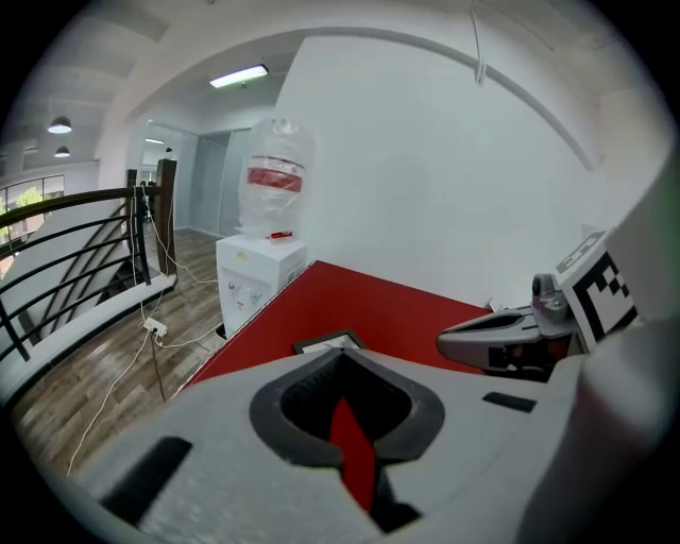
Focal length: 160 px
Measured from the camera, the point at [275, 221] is 21.5 inches away.
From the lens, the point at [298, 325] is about 14.9 inches away.
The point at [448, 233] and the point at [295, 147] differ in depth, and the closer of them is the point at [295, 147].
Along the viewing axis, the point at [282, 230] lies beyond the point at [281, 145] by 6.1 inches.
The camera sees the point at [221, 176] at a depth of 109.7 inches.
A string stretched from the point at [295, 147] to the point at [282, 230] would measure 12.1 inches.
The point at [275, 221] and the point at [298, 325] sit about 15.0 inches from each other.
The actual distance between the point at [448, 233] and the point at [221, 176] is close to 167.5 inches.
